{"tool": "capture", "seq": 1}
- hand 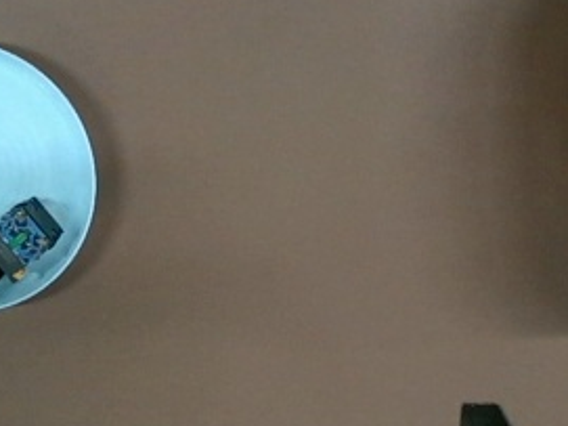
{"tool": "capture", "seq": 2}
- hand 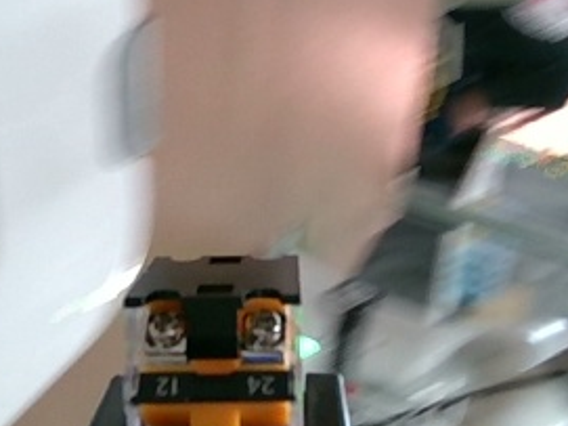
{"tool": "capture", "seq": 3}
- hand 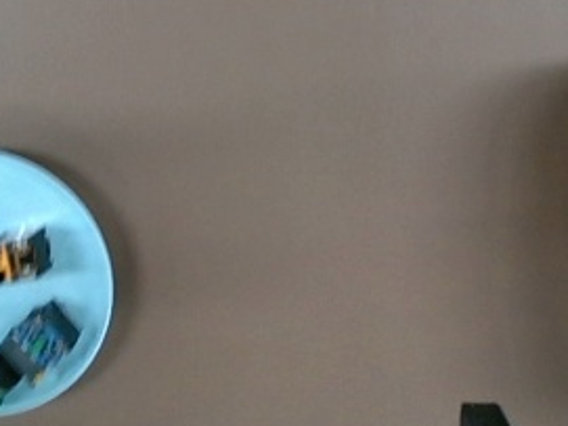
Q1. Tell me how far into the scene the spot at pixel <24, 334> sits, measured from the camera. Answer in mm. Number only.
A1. 552

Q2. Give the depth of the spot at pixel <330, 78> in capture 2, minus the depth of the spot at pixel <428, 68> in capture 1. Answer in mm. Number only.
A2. 542

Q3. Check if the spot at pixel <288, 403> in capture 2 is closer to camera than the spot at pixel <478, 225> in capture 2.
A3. Yes

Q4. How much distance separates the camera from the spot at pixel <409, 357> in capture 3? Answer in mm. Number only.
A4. 573

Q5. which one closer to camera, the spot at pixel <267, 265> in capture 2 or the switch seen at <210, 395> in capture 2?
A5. switch seen at <210, 395> in capture 2

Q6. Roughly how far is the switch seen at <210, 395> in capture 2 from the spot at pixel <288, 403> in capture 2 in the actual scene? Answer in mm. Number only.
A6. 13

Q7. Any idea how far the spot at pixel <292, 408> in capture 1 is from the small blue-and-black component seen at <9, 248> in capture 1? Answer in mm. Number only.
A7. 225

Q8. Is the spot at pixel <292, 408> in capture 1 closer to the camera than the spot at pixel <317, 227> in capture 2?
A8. Yes

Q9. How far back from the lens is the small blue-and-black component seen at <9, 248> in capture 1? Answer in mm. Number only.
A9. 535

